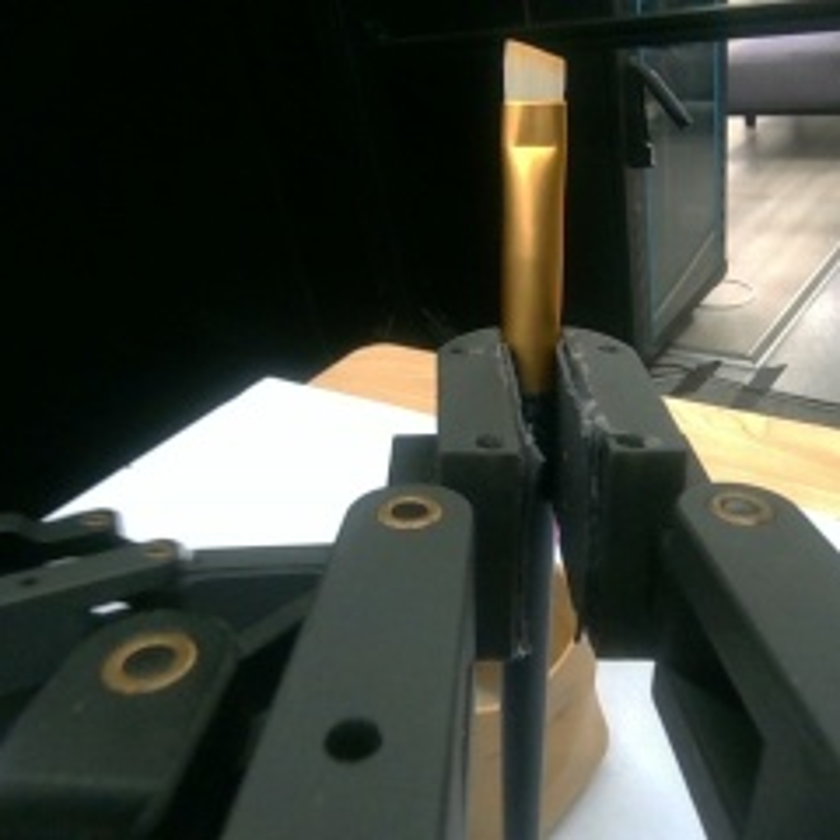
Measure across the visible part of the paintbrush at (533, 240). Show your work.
True size ~ 4.5 cm
Edges: (533, 54), (533, 393)
Size in pixels = 393 - 54 = 339 px
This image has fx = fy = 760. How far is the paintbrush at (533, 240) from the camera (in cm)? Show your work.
Depth = focal length * true size / size in pixels = 760 * 4.5 / 339 = 10.1 cm
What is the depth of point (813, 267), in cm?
225.1
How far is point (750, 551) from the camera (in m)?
0.067
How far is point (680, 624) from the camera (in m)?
0.076
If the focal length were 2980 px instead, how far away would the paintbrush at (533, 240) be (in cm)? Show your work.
Depth = focal length * true size / size in pixels = 2980 * 4.5 / 339 = 39.6 cm
